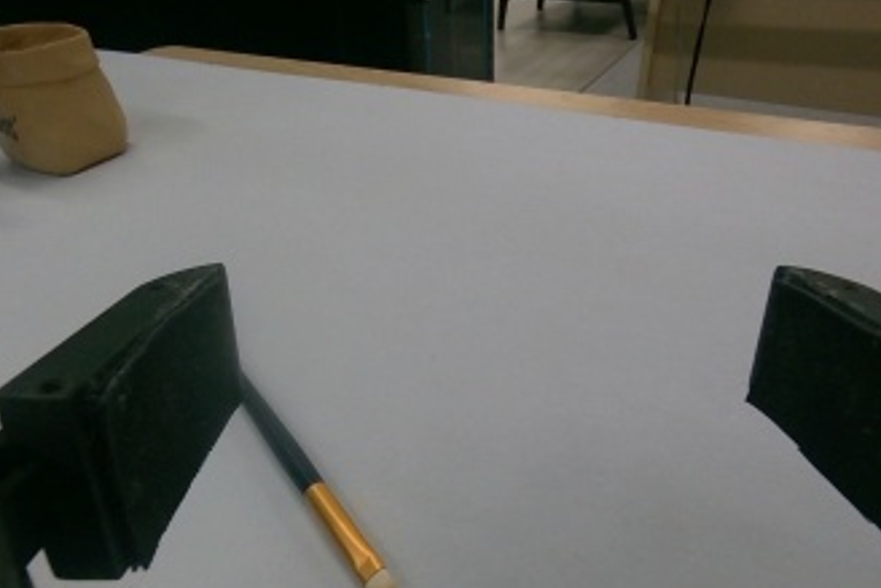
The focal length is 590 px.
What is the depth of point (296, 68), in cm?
61.5
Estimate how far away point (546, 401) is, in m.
0.208
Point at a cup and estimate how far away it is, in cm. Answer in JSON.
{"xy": [44, 98], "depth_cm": 35.0}
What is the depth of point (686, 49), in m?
1.438
